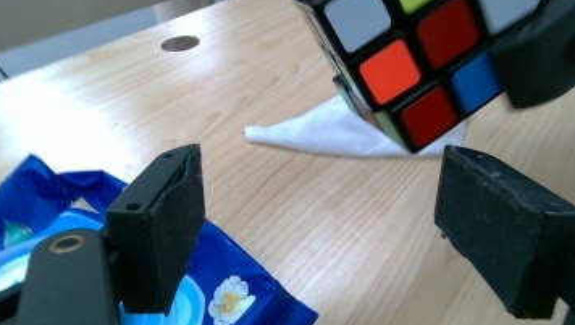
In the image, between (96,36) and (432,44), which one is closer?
(432,44)

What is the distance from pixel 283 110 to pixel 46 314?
0.934ft

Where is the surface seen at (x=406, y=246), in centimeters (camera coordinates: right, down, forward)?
(7.1, 5.0, 20.9)

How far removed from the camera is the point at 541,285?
7.1 cm

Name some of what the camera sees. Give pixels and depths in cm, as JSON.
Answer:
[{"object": "tissue", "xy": [331, 133], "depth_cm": 29.1}]

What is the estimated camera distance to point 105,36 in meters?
1.51

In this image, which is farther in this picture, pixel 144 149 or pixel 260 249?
pixel 144 149

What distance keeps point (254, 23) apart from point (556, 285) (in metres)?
0.49

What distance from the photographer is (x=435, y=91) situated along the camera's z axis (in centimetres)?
11.5

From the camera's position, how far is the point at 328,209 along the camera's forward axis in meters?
0.23

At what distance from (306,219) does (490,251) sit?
152mm

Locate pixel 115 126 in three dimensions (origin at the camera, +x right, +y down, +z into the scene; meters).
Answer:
(-0.155, -0.032, 0.313)

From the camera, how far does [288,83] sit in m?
0.36

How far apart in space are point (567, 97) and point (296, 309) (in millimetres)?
335

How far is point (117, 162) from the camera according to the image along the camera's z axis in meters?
0.28

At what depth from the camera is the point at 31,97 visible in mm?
358

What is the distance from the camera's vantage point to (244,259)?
0.15 m

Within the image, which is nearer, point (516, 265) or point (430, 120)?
point (516, 265)
